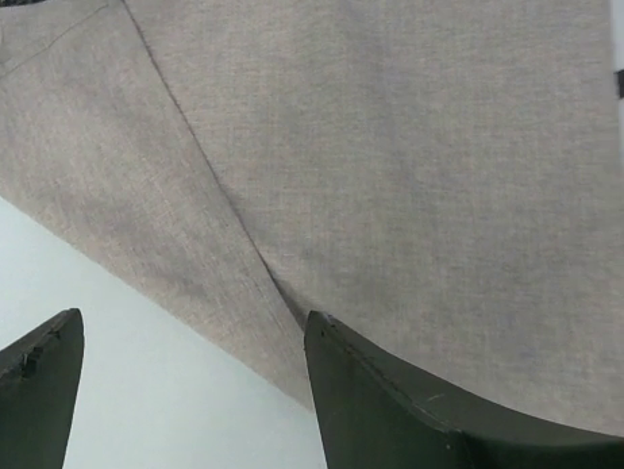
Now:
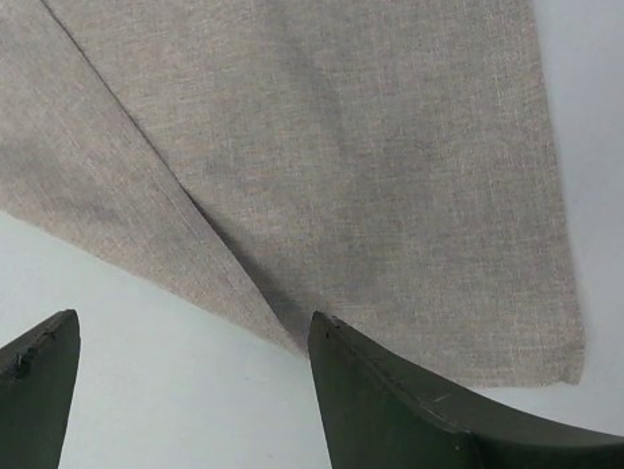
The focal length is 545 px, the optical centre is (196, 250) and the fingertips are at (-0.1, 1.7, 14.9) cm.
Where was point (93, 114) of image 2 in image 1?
[195, 191]
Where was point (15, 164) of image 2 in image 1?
[109, 222]
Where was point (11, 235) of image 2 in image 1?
[97, 291]
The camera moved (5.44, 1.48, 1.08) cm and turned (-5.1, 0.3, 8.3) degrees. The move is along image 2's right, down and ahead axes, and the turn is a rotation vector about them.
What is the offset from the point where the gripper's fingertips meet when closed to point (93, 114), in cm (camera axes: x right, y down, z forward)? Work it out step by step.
Match in image 1: (195, 191)
Lens distortion: small
Corrected for the turn = (195, 191) rotated by (5.1, -0.3, -8.3) degrees = (180, 142)
Shift in x = 180 − 93 = 87 px
Pixels from centre = 180 − 196 = -16 px
Depth = (focal length × move right − pixels from centre × move ahead) / shift = (545 × 5.44 − (-16) × 1.08) / 87 = (2964.8 − (-17.28)) / 87 = 2982.08 / 87 = 34.3 cm
Right of the camera = (x − centre x) × depth / focal length = (93 − 196) × 34.3 / 545 = -6.5 cm
Down from the camera = (y − centre y) × depth / focal length = (114 − 250) × 34.3 / 545 = -8.6 cm
From the fingertips = (right, down, depth) − fingertips = (-6.5, -8.6, 34.3) − (-0.1, 1.7, 14.9) = (-6.4, -10.3, 19.4) cm
Between the fingers? no
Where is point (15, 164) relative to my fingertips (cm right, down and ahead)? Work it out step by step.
Match in image 1: (109, 222)
Lens distortion: small
Corrected for the turn = (109, 222) rotated by (5.1, -0.3, -8.3) degrees = (99, 186)
Shift in x = 99 − 15 = 84 px
Pixels from centre = 99 − 196 = -97 px
Depth = (focal length × move right − pixels from centre × move ahead) / shift = (545 × 5.44 − (-97) × 1.08) / 84 = (2964.8 − (-104.76)) / 84 = 3069.56 / 84 = 36.5 cm
Right of the camera = (x − centre x) × depth / focal length = (15 − 196) × 36.5 / 545 = -12.1 cm
Down from the camera = (y − centre y) × depth / focal length = (164 − 250) × 36.5 / 545 = -5.8 cm
From the fingertips = (right, down, depth) − fingertips = (-12.1, -5.8, 36.5) − (-0.1, 1.7, 14.9) = (-12.0, -7.5, 21.6) cm
Between the fingers? no
